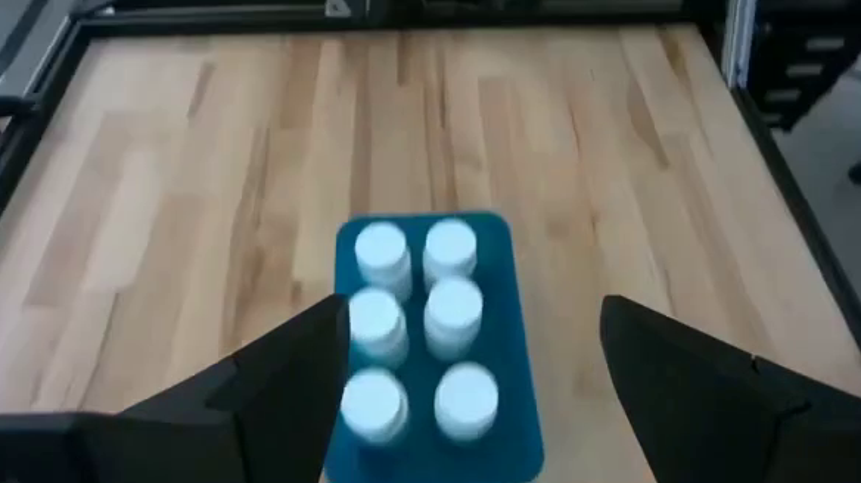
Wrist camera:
<question>am i left of the bottle at x=382, y=256
Return a boolean.</question>
<answer>false</answer>
<question>What is the remaining forward travel for the fingers to reach the bottle at x=382, y=256?</question>
<answer>Close to 20.8 cm.</answer>
